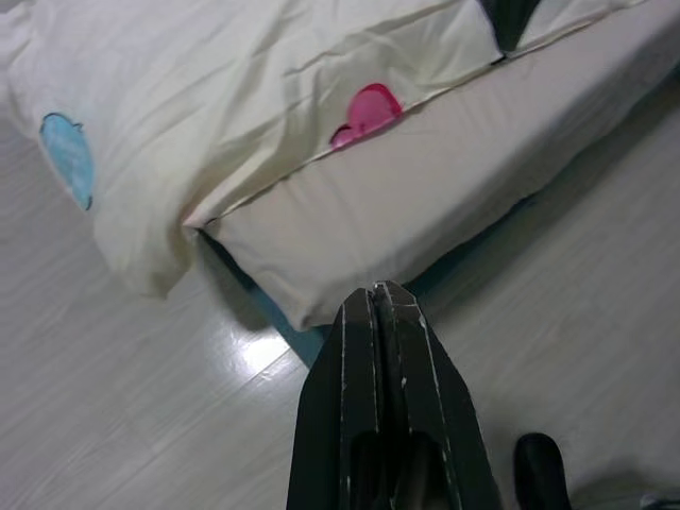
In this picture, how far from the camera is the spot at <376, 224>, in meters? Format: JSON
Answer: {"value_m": 0.411}
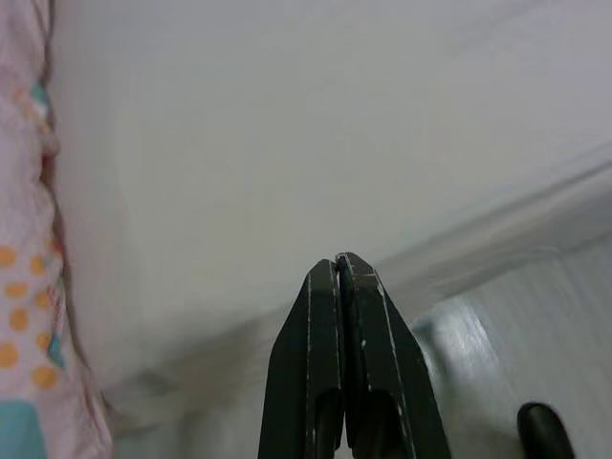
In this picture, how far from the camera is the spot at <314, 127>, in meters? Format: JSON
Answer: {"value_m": 0.371}
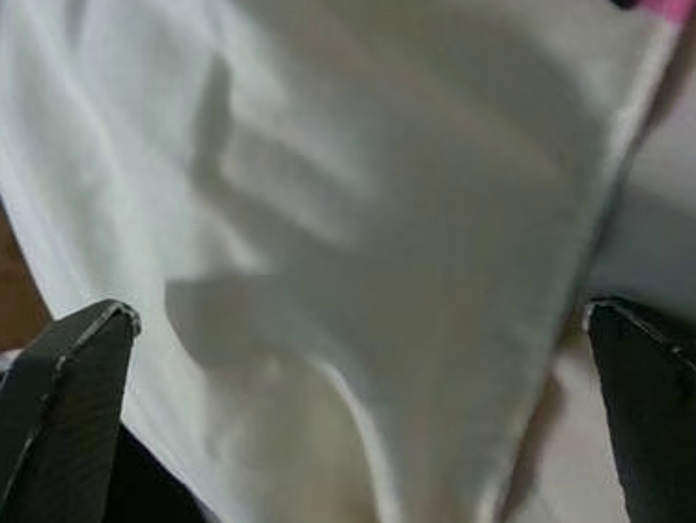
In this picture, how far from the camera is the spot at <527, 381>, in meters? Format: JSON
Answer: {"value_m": 0.114}
